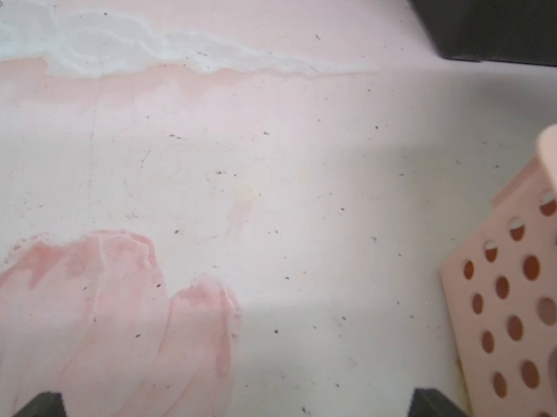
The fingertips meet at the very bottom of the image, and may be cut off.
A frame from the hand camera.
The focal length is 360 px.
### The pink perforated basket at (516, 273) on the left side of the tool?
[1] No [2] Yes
1

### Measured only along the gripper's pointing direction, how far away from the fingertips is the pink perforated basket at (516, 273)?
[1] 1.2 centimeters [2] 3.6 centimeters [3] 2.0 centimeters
2

